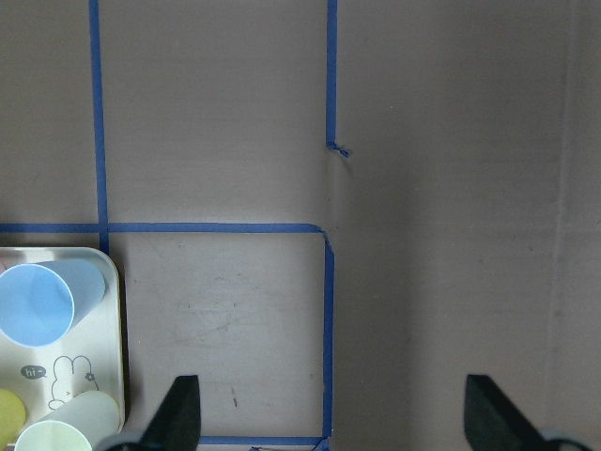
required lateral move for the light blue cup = Left.
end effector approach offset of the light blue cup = 28.6 centimetres.
